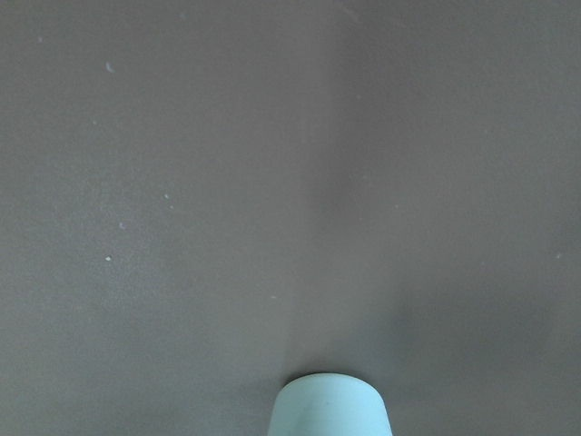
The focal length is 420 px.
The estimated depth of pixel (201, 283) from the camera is 18.3 centimeters.
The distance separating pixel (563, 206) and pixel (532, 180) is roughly 1.8 centimeters.
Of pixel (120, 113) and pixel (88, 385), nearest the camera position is pixel (120, 113).
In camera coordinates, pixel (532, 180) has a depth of 14.5 centimeters.
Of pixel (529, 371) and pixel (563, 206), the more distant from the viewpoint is pixel (529, 371).
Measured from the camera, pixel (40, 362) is 22.7 centimeters away.
